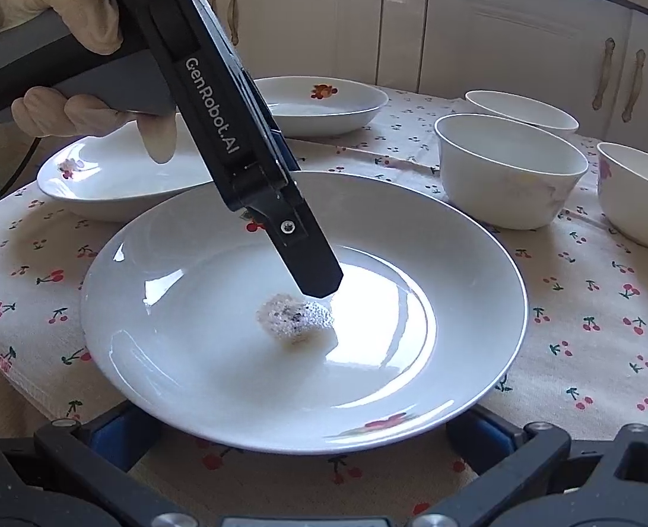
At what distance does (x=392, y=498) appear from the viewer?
12.3 centimetres

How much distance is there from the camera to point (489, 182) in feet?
0.796

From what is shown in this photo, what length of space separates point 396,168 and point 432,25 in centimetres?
55.6

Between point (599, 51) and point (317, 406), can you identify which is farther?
point (599, 51)

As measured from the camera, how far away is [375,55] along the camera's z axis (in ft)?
2.655

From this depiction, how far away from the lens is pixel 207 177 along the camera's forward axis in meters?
0.319

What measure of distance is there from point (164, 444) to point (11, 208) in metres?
0.277

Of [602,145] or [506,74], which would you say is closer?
[602,145]

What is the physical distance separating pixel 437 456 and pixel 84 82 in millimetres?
209

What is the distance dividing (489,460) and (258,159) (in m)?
0.105

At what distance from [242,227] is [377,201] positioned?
0.066 meters

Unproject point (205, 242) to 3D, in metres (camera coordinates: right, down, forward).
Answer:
(-0.055, -0.010, 0.200)

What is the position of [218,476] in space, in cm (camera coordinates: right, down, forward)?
(-3.4, 6.8, 12.7)

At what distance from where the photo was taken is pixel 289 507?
12.0cm

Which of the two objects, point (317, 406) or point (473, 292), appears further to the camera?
point (473, 292)

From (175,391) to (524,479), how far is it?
0.344 ft

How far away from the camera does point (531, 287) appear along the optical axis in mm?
223

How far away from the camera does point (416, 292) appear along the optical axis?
180 mm

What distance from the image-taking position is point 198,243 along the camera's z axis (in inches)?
7.81

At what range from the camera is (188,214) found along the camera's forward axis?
201 millimetres

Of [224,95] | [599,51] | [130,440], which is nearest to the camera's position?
[130,440]

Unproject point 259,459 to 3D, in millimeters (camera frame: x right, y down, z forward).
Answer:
(-21, 63, 133)

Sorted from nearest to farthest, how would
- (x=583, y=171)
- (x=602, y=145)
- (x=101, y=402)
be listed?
(x=101, y=402)
(x=583, y=171)
(x=602, y=145)
